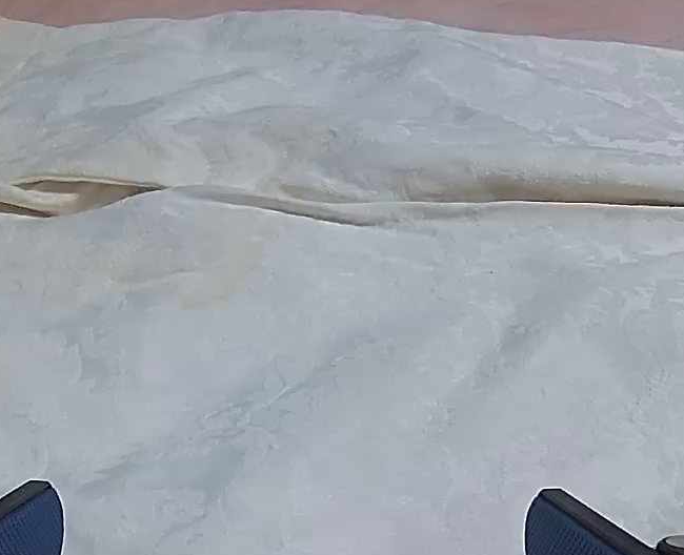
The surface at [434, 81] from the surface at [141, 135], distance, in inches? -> Around 6.0in.
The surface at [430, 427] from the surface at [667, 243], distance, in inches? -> Around 5.3in.
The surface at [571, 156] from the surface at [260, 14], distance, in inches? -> Around 9.7in.
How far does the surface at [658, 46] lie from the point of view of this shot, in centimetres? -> 45.9cm.
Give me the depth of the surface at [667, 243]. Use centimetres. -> Depth: 30.0cm.
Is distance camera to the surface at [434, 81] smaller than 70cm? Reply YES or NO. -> YES
